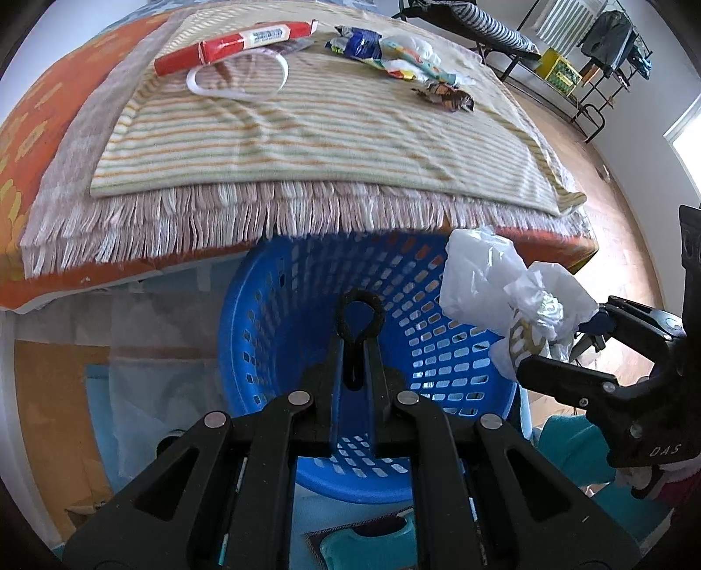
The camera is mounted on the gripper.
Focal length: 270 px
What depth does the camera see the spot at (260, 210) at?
Around 14 cm.
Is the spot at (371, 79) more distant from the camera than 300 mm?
No.
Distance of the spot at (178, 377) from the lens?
That's 34 cm.
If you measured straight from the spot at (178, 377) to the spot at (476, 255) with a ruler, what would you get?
Around 43 cm, point to point.
